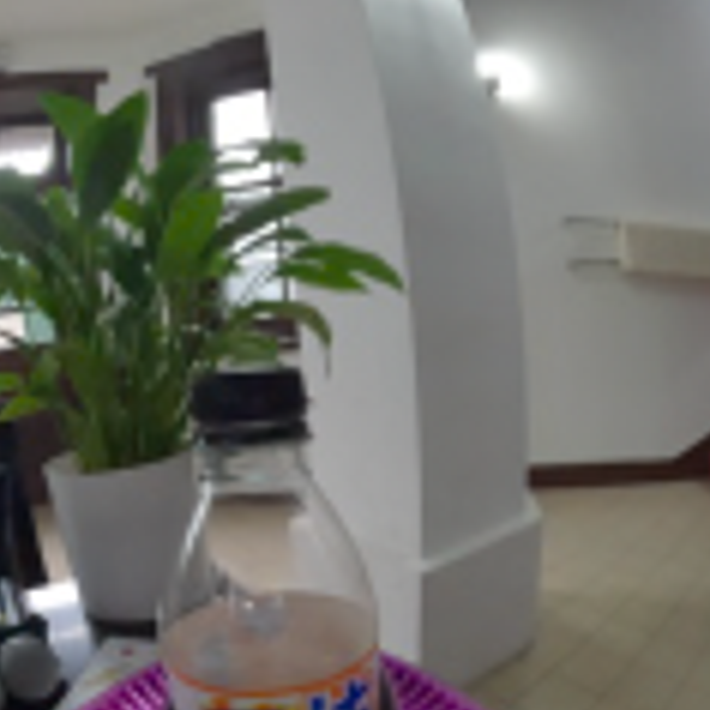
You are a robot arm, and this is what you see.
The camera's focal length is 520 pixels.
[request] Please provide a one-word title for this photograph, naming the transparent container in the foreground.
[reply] Bottle
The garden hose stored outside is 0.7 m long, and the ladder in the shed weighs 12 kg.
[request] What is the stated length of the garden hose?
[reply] 0.7 m
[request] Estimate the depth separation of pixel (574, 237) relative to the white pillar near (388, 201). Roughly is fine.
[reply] Roughly 1.6m
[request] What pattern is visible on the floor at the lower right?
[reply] A grid of tiles
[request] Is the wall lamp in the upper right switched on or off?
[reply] Switched on
